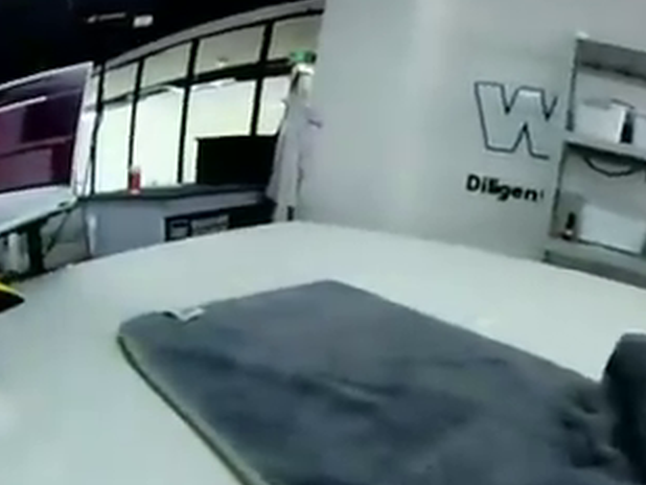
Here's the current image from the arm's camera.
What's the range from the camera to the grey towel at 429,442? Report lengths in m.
0.26 m, roughly.
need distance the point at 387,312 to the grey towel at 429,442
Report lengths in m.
I get 0.27 m.
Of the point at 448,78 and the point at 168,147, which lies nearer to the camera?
The nearer one is the point at 448,78.
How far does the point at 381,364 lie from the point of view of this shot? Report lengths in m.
About 0.38 m.
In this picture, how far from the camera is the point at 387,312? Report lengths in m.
It's 0.53 m away.
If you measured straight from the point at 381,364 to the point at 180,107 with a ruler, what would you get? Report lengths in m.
The distance is about 4.82 m.
